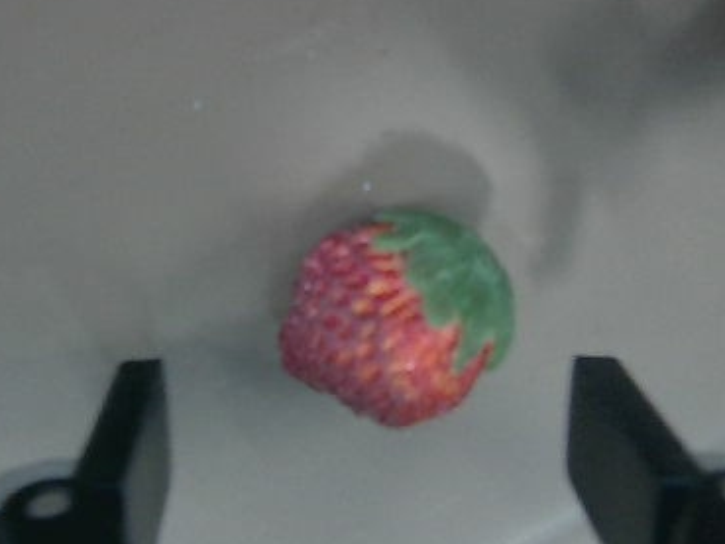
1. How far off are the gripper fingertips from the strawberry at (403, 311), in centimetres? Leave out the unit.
3.6
